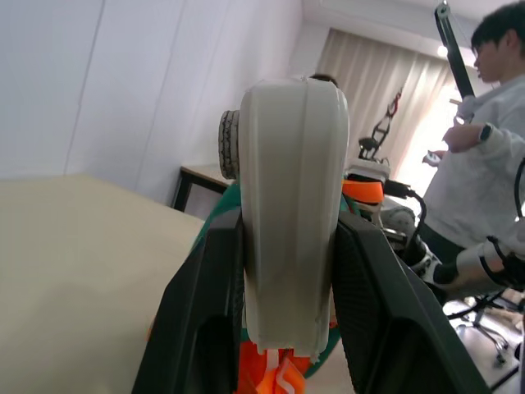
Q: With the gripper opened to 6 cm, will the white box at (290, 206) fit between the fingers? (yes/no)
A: Yes.
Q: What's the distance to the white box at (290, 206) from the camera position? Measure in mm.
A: 81 mm.
